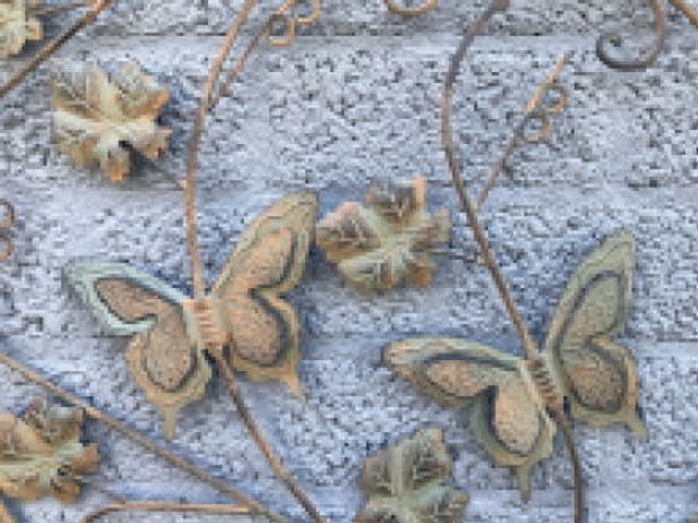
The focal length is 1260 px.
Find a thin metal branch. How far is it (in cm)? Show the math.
Pixel: (521, 129)
Edges: (476, 209), (568, 55)
Span in pixels = √((568 - 476)² + (209 - 55)²) = 179 px
True span ≈ 9.6 cm
Depth = focal length × true span / span in pixels = 1260 × 9.6 / 179 = 67.6 cm
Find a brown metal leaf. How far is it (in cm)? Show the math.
Pixel: (385, 237)
Edges: (327, 259), (446, 212)
Span in pixels = √((446 - 327)² + (259 - 212)²) = 128 px
True span ≈ 6.8 cm
Depth = focal length × true span / span in pixels = 1260 × 6.8 / 128 = 66.9 cm
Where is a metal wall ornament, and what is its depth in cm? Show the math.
Pixel: (540, 376)
Edges: (443, 404), (628, 317)
Span in pixels = √((628 - 443)² + (404 - 317)²) = 204 px
True span ≈ 11.1 cm
Depth = focal length × true span / span in pixels = 1260 × 11.1 / 204 = 68.6 cm
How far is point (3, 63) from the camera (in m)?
0.69
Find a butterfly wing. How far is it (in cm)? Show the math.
Pixel: (263, 288)
Edges: (255, 379), (285, 196)
Span in pixels = √((285 - 255)² + (379 - 196)²) = 185 px
True span ≈ 10.0 cm
Depth = focal length × true span / span in pixels = 1260 × 10.0 / 185 = 68.1 cm
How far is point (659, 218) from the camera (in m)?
0.70
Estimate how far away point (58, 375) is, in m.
0.71
